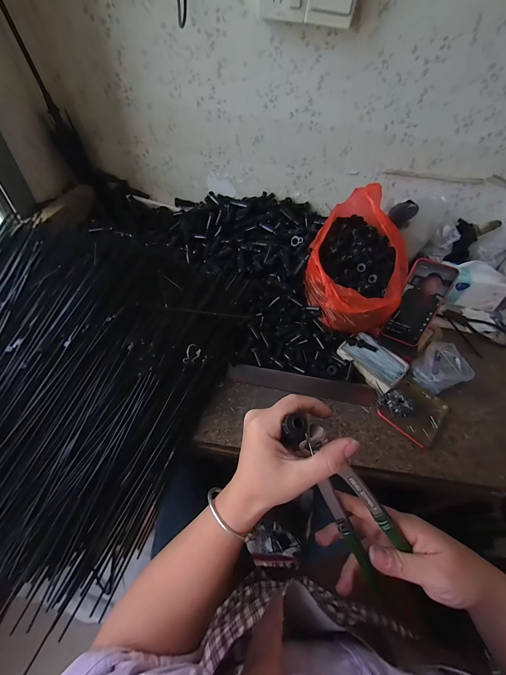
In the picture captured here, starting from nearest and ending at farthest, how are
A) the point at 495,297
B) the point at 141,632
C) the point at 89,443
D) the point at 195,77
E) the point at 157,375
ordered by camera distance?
the point at 141,632 < the point at 89,443 < the point at 157,375 < the point at 195,77 < the point at 495,297

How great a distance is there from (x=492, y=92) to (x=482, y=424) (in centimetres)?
68.9

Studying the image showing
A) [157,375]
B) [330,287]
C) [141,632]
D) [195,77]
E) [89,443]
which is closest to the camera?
[141,632]

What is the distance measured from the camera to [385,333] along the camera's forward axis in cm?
56.6

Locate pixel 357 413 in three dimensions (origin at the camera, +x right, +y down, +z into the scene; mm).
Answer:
(198, 143, 507)

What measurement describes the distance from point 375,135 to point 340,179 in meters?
0.113

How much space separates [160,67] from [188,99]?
0.249 feet

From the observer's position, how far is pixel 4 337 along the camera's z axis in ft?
1.326

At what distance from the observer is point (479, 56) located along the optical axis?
526 mm

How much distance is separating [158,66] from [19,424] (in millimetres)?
771

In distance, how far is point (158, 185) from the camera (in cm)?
78.7

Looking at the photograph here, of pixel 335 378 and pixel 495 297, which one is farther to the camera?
pixel 495 297

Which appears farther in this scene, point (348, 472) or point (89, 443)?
point (89, 443)

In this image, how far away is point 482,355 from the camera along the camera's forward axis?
0.629 metres

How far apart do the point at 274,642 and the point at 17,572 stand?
305 millimetres

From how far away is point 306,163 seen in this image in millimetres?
704

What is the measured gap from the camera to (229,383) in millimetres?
522

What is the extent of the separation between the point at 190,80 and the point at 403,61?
455 millimetres

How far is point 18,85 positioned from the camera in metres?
0.582

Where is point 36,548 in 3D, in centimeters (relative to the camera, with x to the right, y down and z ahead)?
(-25.1, 24.4, 30.9)

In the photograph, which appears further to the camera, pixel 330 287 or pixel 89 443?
pixel 330 287

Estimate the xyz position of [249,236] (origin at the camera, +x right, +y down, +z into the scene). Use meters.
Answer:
(-0.009, -0.267, 0.706)

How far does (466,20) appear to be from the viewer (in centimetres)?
49.5
